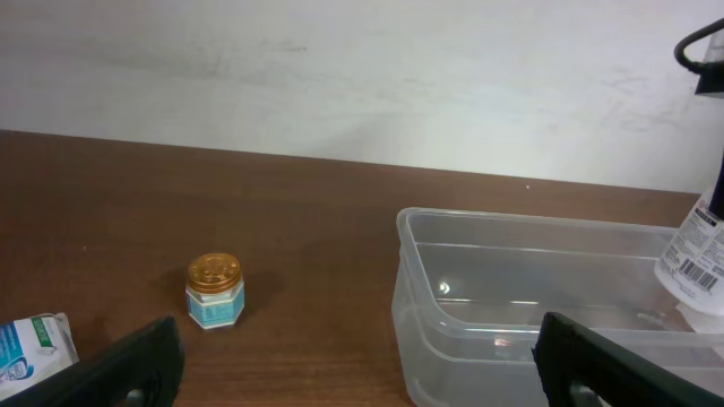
**From the camera's view, the jar is on which side of the white bottle near (690, 265): right or left?**
left

**If the two objects switched spots, which would shift right in the camera's view, the white bottle near (690, 265) or the jar?**
the jar

**Should a centred tool travel towards or away from the right side of the frame to grab the container near (496, 269)?**
towards

**To push the container near (496, 269) off the farther of the photo's left and right edges, which side of it do I poke, left or right?**
right

